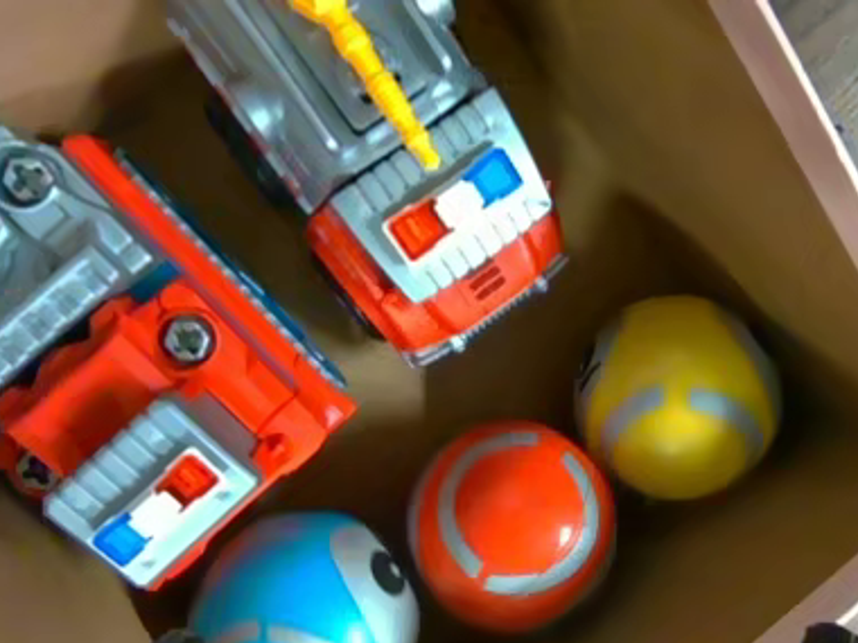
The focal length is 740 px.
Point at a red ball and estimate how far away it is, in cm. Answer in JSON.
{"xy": [513, 508], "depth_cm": 18.4}
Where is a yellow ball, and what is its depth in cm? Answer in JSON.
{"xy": [678, 384], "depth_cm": 18.4}
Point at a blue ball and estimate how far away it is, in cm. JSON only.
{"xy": [308, 612], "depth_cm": 17.3}
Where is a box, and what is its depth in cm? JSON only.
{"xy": [719, 210], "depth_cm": 18.0}
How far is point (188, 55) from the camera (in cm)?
18.5
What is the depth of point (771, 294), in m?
0.18
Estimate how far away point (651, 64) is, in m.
0.16
